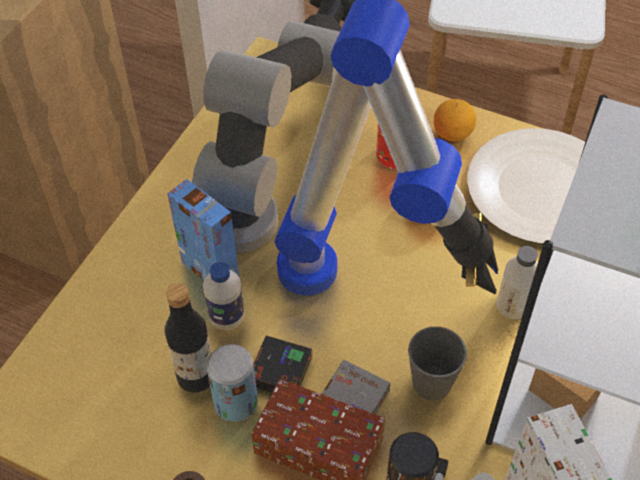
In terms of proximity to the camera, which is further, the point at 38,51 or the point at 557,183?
the point at 38,51

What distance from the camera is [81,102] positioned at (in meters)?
2.214

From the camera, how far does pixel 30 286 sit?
8.235 feet

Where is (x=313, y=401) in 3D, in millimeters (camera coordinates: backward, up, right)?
(-1389, -233, -9)

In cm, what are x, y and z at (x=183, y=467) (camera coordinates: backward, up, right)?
(-140.1, -33.1, -19.8)

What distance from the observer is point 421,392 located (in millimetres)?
1450

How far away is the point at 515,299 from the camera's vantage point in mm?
1505

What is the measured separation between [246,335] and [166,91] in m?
1.569

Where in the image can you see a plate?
(524, 180)

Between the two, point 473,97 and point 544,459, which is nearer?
point 544,459

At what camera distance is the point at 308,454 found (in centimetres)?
134.0

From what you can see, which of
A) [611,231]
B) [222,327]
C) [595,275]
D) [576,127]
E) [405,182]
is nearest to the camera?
[611,231]

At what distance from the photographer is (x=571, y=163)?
1740mm

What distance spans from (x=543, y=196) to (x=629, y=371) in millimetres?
544

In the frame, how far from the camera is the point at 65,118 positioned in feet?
7.142

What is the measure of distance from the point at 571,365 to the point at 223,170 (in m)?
0.626

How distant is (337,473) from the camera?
1.344 m

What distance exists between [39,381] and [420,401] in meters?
0.587
